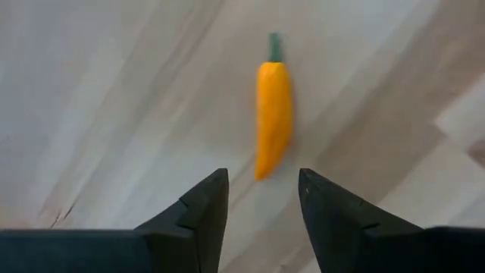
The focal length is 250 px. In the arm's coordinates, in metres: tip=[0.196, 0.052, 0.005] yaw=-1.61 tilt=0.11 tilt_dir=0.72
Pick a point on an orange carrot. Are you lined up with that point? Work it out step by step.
Orange carrot: at (273, 114)
Spot straight below the gripper: (266, 173)
Offset right in the image: about 0.003 m
Offset up in the image: about 0.029 m
Image right, in the arm's axes = (cos(yaw), sin(yaw)) = (cos(-1.61), sin(-1.61)) = (-0.039, -0.999)
Image up, in the arm's axes = (-sin(yaw), cos(yaw)) = (0.999, -0.039)
Move = offset right * image right + offset up * image up = 0.003 * (-0.039, -0.999) + 0.029 * (0.999, -0.039) = (0.029, -0.004) m
Goal = tip + move = (0.196, 0.052) + (0.029, -0.004) = (0.225, 0.048) m
Length of the move = sqrt(0.029^2 + (-0.004)^2) = 0.029 m
Lined up (within 0.02 m)? 0.029 >= 0.02, so no
